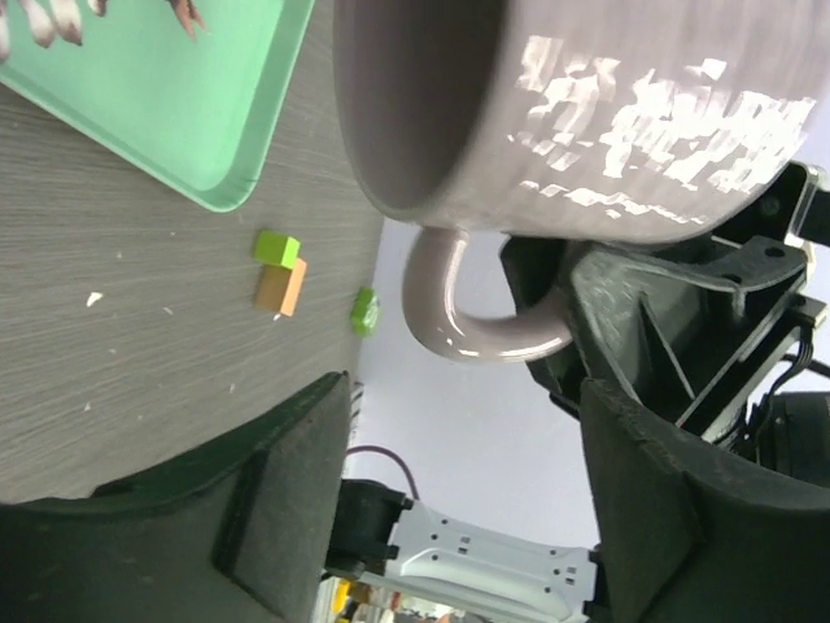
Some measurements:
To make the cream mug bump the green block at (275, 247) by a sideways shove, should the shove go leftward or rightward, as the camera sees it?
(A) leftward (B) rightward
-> (A)
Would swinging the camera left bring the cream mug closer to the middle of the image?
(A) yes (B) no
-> (B)
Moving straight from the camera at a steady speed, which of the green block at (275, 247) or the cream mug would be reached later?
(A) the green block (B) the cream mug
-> (A)
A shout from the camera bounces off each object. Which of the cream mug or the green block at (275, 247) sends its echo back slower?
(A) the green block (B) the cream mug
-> (A)
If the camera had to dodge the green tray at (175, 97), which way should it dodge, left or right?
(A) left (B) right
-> (B)
